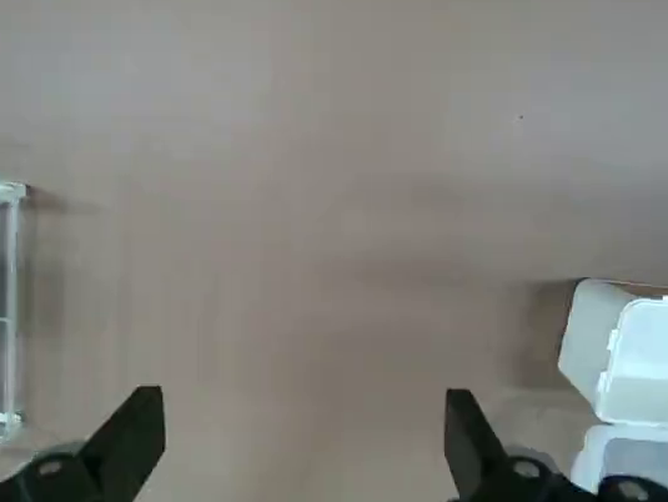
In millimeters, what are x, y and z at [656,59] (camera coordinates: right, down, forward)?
(380, -226, 561)

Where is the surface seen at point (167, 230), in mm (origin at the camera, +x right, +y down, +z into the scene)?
(-196, -25, 571)

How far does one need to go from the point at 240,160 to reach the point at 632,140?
1.552 ft

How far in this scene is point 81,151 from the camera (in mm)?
543

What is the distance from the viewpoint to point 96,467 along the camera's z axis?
0.353 ft

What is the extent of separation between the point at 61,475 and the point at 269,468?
0.615 meters

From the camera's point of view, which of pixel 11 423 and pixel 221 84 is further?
pixel 11 423

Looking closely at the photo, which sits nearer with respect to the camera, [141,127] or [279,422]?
[141,127]

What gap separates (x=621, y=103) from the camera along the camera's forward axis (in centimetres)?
57.0

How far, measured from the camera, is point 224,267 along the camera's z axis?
1.924ft

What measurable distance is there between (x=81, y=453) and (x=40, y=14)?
560 mm

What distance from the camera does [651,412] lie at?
1.873 ft

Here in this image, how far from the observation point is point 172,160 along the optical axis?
0.552 meters

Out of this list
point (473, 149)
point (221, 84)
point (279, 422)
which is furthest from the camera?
point (279, 422)

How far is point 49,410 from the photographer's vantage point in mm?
615

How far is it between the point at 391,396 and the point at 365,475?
0.123 m

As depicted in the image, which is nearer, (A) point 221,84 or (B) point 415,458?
(A) point 221,84

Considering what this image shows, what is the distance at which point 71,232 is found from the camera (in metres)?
0.564

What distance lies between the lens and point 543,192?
1.938 ft

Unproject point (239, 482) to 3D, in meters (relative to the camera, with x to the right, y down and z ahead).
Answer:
(-0.128, 0.313, 0.659)

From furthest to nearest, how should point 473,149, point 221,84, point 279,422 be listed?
point 279,422 → point 473,149 → point 221,84

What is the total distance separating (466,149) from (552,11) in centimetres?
18.0

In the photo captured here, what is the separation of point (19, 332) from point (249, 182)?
0.338 m
